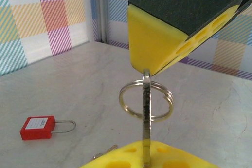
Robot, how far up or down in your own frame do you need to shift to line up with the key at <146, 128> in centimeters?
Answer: up: 2.6
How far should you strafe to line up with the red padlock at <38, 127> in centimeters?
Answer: left: 18.2
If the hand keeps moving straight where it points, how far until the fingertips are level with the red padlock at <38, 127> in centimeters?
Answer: 18.6
